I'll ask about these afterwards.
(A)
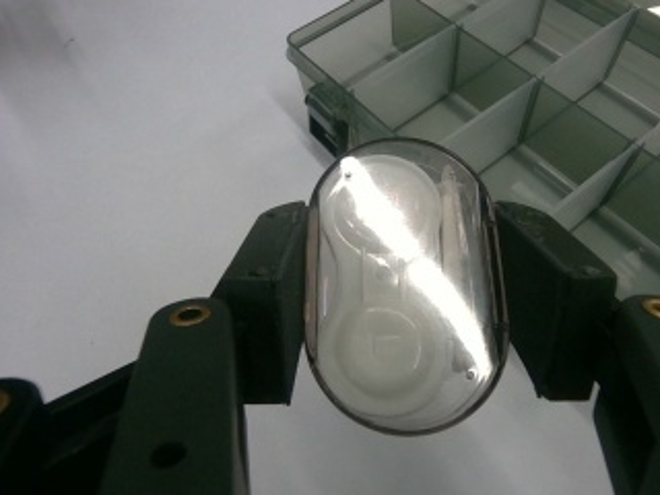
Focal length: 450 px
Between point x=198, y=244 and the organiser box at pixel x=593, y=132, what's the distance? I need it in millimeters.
Looks like 177 millimeters.
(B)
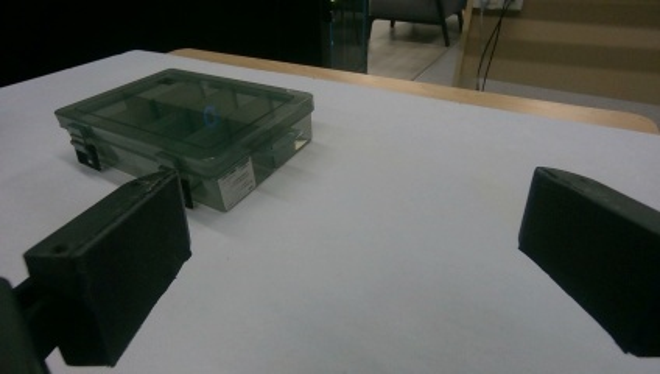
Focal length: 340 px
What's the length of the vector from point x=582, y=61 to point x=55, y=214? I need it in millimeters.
Roughly 1570 millimeters.
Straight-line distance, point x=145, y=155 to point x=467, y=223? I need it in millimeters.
I'd say 240 millimeters.
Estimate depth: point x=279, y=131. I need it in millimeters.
Close to 278 millimeters.
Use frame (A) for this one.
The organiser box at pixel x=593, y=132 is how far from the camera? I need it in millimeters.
It's roughly 168 millimeters from the lens.
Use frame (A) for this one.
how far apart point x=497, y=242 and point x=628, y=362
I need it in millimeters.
It's about 36 millimeters.
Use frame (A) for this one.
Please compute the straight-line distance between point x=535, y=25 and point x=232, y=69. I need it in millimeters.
roughly 174 millimeters
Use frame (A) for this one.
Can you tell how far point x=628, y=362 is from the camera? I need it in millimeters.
About 63 millimeters.
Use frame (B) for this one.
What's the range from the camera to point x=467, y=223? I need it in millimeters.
233 millimeters, roughly.
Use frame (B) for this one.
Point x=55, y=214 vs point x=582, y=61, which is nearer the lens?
Point x=55, y=214 is the nearer one.
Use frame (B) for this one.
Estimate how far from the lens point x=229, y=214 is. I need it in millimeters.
251 millimeters, roughly.
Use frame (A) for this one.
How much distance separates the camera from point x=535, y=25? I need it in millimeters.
Around 236 millimeters.
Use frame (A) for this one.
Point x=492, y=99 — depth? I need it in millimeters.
It's roughly 210 millimeters from the lens.
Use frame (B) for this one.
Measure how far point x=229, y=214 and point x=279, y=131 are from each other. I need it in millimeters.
About 78 millimeters, straight-line.
